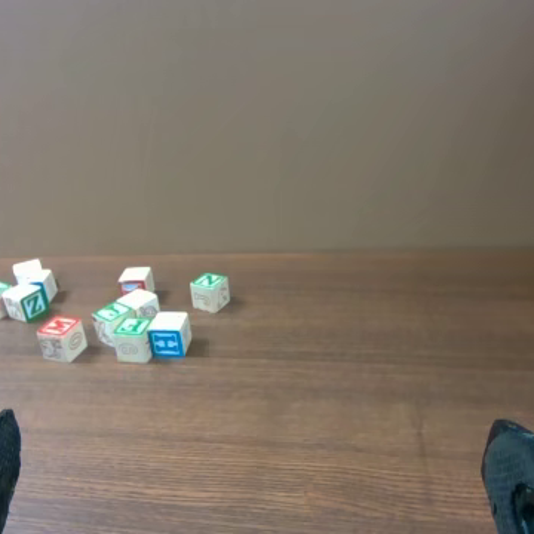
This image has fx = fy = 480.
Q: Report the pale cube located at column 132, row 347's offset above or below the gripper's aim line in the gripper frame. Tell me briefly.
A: It's 17.4 cm down.
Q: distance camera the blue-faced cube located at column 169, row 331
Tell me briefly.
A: Roughly 42.8 cm from the viewpoint.
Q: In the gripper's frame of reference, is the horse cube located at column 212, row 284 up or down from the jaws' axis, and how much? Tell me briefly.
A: It's 15.4 cm down in the gripper's frame.
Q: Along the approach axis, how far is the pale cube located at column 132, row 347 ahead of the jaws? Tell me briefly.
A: Approximately 28.9 cm.
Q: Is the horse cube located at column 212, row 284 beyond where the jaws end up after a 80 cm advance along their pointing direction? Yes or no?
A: no
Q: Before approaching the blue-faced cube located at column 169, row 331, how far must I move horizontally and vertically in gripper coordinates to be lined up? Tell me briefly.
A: Go 7.5 cm left and 16.0 cm down.
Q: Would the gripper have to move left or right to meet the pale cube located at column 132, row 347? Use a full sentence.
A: For the pale cube located at column 132, row 347, it's left.
